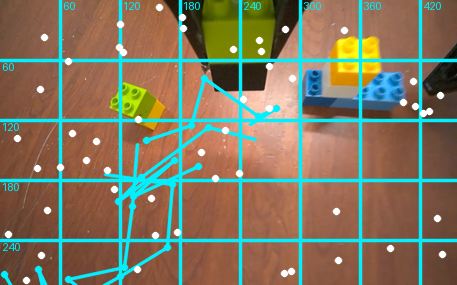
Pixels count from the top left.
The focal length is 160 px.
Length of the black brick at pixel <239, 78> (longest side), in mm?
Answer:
30 mm
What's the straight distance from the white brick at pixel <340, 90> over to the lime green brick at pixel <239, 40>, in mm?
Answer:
125 mm
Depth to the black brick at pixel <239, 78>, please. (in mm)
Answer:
89 mm
